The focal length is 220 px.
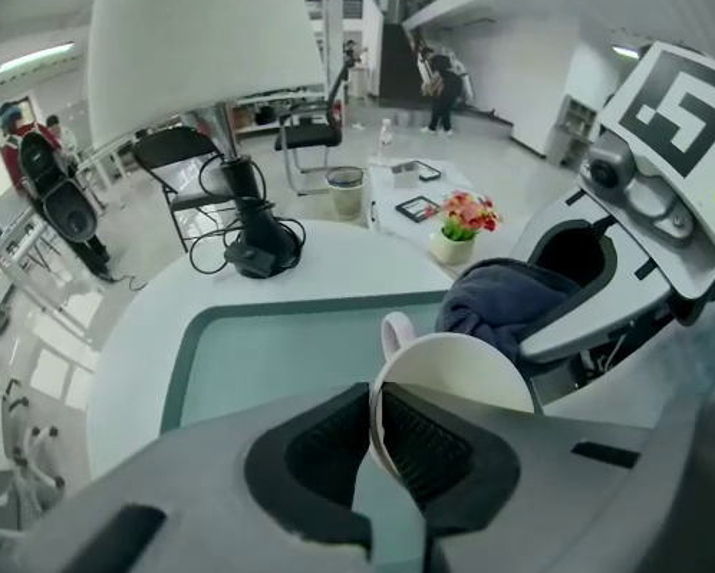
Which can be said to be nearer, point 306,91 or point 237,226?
point 237,226

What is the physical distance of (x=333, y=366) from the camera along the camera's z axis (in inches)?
7.53

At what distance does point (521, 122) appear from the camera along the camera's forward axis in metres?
2.849

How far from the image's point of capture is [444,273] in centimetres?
26.2

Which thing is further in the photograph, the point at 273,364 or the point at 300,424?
the point at 273,364

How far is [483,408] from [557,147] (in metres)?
4.880

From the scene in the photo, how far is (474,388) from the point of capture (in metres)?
0.112

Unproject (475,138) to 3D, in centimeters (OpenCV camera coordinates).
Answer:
(209.9, -266.9, 311.2)

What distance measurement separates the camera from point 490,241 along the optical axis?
0.649 m

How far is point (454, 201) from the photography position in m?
0.492

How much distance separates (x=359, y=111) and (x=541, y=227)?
13.896 ft

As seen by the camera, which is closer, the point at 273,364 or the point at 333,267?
the point at 273,364

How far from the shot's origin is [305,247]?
0.294m

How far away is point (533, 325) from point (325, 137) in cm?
159.8

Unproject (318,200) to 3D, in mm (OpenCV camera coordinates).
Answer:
(-305, -653, 1579)

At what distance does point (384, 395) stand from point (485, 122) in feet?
16.366

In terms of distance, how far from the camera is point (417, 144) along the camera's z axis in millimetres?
2658

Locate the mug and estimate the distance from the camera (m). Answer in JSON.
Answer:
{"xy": [457, 369], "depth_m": 0.114}
